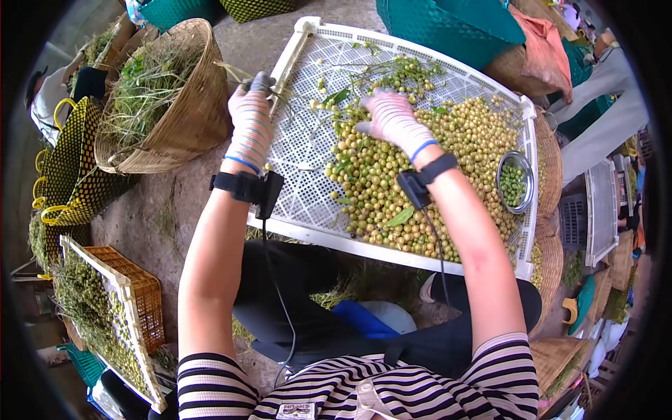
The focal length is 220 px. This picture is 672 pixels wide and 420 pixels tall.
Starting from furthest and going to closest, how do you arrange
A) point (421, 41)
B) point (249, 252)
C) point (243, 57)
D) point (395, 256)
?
point (243, 57) → point (421, 41) → point (395, 256) → point (249, 252)

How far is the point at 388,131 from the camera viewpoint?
0.327 meters

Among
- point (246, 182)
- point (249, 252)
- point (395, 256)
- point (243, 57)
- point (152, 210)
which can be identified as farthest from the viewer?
point (243, 57)

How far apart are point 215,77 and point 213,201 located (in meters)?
0.511

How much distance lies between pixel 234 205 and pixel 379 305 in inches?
18.57

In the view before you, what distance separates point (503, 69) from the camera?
25.00 inches

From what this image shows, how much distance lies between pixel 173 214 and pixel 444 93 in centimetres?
112.1

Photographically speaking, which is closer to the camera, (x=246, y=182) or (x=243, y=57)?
(x=246, y=182)

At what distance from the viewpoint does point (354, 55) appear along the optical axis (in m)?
0.500

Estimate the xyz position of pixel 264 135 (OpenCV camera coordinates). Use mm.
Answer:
(-91, -94, 269)

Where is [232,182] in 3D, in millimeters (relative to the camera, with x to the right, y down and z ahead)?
(-119, -28, 238)

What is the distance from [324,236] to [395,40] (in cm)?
59.2

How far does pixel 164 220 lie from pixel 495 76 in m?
1.751

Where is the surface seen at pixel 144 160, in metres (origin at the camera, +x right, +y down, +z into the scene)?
(-0.529, -0.130, 0.424)

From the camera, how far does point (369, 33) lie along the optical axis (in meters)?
0.481

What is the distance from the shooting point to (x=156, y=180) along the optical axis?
2.549ft

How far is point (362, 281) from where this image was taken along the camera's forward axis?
0.679 meters

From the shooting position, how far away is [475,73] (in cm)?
47.6

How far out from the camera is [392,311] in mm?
538

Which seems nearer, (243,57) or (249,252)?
(249,252)

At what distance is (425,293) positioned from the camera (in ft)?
2.167

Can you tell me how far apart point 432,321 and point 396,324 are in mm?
325

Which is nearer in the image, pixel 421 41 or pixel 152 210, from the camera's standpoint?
pixel 421 41
